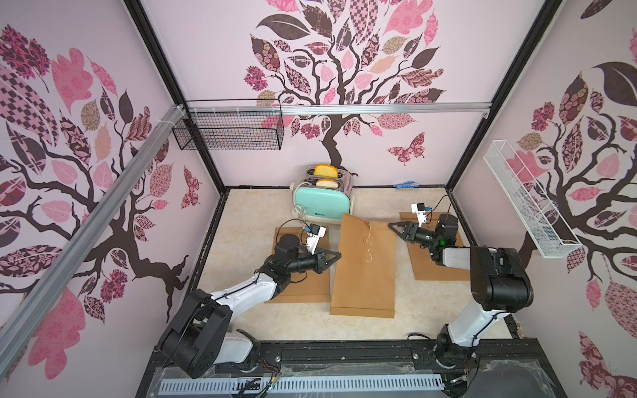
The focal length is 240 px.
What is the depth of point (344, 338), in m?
0.796
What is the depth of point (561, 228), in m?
0.670
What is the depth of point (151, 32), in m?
0.735
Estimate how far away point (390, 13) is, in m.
0.727
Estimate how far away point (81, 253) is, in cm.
51.8
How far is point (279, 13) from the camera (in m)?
0.722
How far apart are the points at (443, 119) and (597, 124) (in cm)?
47.6
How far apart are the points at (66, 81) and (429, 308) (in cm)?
117.7
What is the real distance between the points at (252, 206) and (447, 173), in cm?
98.4
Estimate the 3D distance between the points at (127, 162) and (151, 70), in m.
0.327
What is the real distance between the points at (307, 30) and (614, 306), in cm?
110.5
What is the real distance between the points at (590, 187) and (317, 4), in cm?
89.7
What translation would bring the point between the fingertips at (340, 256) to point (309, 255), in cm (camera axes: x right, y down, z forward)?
-10.0, -1.4, -6.0
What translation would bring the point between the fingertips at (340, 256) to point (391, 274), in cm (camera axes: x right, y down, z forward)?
19.1, 8.3, 8.3
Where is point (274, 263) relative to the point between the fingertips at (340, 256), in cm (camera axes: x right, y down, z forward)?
-19.4, -0.2, -11.3
